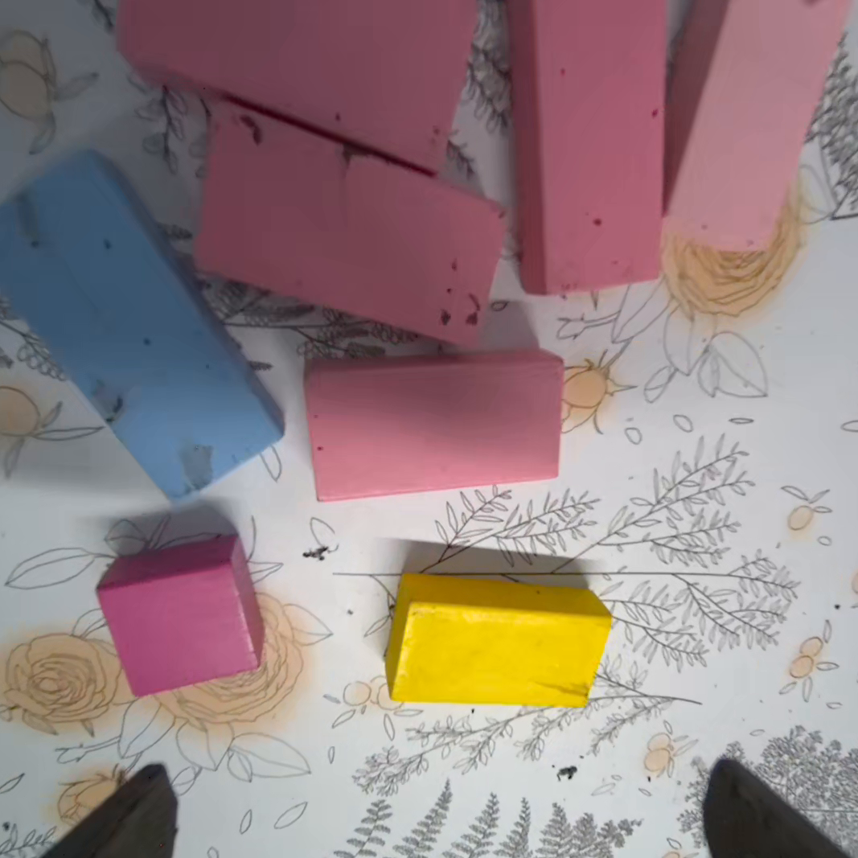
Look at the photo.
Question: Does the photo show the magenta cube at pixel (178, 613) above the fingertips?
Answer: Yes.

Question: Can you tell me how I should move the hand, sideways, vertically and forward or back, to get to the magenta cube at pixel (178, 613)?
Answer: Should be 59 mm to the left, 5 mm up and 38 mm forward.

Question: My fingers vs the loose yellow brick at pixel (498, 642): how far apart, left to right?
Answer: Roughly 18 mm to the right for the loose yellow brick at pixel (498, 642).

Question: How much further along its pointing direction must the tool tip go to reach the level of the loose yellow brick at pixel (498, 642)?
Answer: The loose yellow brick at pixel (498, 642): 51 mm.

